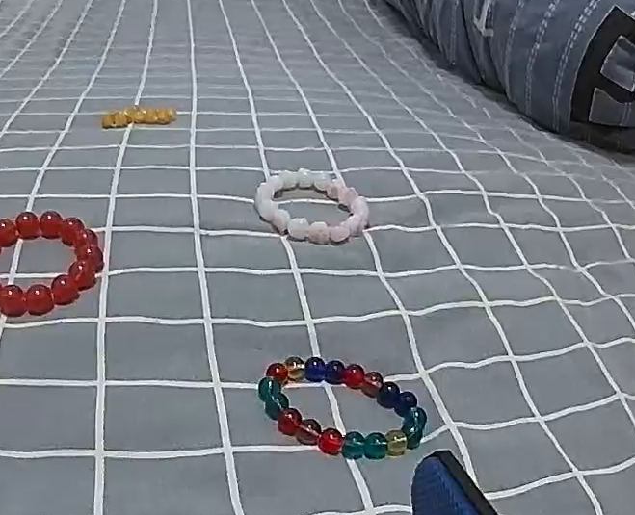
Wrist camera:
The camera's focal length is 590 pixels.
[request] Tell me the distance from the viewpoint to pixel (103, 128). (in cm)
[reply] 43.0cm
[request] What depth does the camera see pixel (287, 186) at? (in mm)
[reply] 386mm
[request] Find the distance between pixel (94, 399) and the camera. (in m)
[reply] 0.226m
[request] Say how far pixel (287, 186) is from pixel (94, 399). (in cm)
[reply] 20.4cm
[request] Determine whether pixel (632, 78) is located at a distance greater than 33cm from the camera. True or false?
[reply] true
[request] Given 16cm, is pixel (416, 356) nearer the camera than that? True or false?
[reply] false
